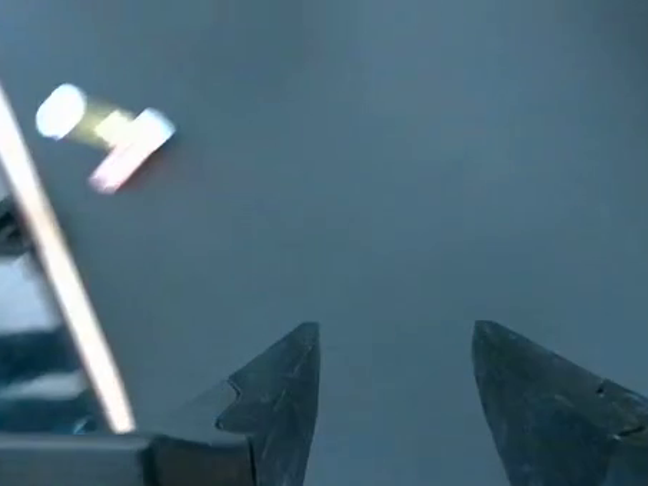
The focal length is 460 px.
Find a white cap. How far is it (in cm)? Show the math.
Position in the image: (60, 112)
Edges: (47, 98), (75, 125)
Apparent size = √((75 - 47)² + (125 - 98)²) = 39 px
Real size ≈ 2.9 cm
Distance from the camera = focal length × real size / apparent size = 460 × 2.9 / 39 = 34.2 cm
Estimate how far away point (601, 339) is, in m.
0.29
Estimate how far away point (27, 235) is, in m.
0.41
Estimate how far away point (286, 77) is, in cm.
34.9
